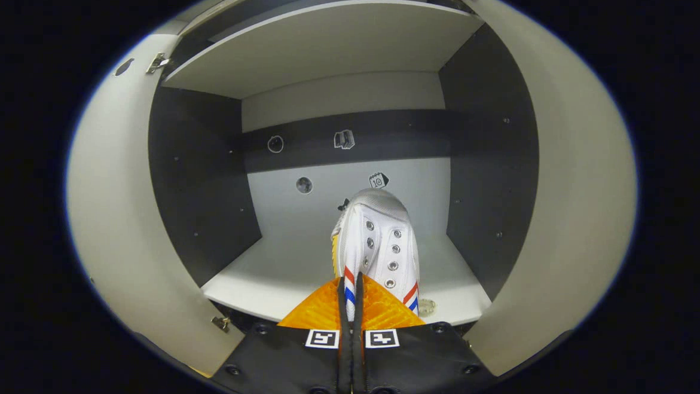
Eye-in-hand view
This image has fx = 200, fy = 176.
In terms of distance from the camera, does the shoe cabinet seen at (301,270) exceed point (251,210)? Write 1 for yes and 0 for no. 0
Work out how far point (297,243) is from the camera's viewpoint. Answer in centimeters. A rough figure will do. Roughly 45cm
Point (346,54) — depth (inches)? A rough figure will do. Roughly 10in
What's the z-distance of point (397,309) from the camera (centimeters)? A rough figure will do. Roughly 9cm
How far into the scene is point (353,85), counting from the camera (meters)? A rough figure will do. Roughly 0.35m
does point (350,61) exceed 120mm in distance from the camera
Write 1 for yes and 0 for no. 1
